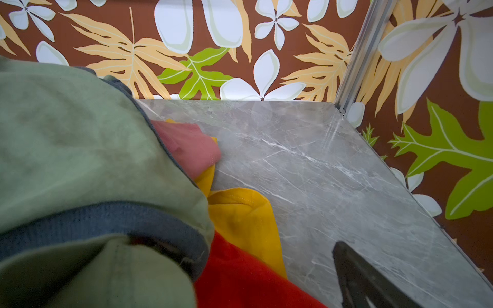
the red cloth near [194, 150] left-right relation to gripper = left
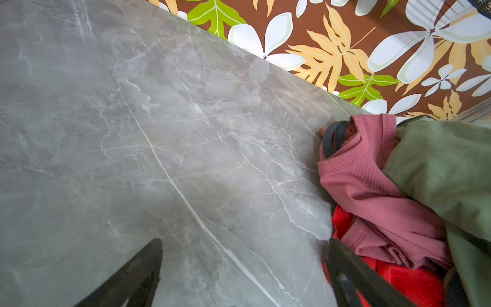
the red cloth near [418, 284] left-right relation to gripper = right
